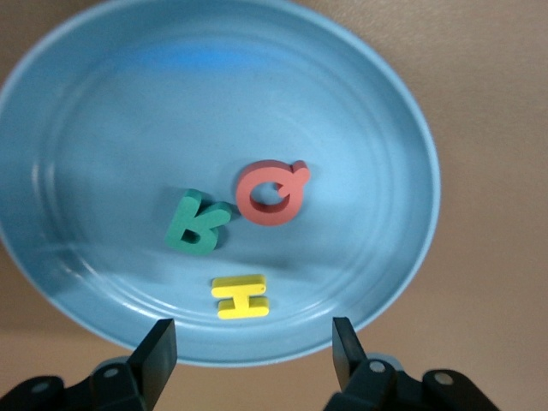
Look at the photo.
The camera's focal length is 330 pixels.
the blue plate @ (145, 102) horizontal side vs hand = Left.
